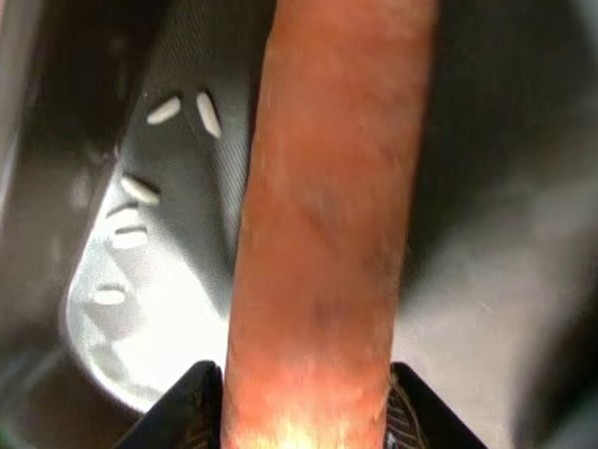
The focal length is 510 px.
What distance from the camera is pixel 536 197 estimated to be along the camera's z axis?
88 mm

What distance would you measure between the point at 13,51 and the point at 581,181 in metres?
0.092

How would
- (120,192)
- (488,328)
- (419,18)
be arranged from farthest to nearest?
(488,328) > (120,192) > (419,18)

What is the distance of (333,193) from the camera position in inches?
2.79

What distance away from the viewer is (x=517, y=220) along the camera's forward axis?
0.091 meters

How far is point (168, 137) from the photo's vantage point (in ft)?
0.263

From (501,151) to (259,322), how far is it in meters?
0.047

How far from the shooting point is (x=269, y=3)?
6.7 centimetres

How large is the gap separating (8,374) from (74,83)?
0.073m

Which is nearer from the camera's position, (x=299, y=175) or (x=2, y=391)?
(x=299, y=175)

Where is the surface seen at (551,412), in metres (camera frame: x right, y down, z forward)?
(0.062, 0.046, 0.126)

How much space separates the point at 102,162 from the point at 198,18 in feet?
0.095

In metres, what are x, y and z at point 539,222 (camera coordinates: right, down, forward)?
(0.044, 0.000, 0.092)

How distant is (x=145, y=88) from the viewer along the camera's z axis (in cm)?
7.5

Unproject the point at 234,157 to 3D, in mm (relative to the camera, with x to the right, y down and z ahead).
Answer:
(-10, -11, 82)

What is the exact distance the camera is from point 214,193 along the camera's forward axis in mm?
87

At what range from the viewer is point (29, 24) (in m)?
0.069

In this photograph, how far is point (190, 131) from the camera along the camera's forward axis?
3.14 inches

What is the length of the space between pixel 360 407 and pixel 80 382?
7.1cm

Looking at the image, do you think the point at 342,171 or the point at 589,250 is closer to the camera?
the point at 342,171

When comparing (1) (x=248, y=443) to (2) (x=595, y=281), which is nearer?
(1) (x=248, y=443)

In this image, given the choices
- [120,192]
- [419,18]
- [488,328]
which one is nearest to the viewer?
[419,18]

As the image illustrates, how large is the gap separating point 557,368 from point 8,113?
121 mm
